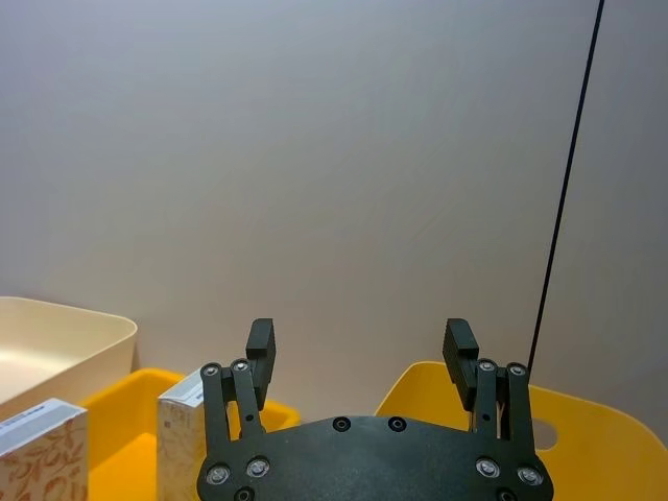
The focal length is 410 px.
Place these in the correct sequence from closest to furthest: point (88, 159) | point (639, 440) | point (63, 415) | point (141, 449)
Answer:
point (63, 415), point (639, 440), point (141, 449), point (88, 159)

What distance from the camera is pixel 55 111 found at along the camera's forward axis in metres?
0.516

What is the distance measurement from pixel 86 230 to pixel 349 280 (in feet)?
1.156

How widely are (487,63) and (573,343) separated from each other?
0.290 m

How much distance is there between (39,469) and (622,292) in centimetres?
49.1

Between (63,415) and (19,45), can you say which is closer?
(63,415)

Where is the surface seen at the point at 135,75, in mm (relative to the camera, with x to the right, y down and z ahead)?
(-240, -209, 486)

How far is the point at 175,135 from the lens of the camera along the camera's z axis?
48.1 cm

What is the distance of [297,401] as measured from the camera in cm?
48.7

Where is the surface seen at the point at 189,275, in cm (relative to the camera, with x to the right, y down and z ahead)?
(-17.9, 3.0, 50.0)

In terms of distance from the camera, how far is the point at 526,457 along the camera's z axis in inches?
4.39

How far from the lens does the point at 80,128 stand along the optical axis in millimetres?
510

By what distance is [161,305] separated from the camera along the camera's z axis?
1.691 ft

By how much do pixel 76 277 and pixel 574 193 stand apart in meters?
0.601

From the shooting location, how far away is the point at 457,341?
0.157m

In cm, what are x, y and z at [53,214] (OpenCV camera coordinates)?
(-37.4, -4.8, 53.8)

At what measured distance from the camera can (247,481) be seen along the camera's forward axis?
0.106 m

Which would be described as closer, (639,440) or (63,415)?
(63,415)

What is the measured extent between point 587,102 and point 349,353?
346 mm

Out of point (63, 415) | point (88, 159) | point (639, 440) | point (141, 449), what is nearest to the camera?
point (63, 415)

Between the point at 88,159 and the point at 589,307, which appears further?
the point at 88,159

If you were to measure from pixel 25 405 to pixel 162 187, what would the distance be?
0.261 meters

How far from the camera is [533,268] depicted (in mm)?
407
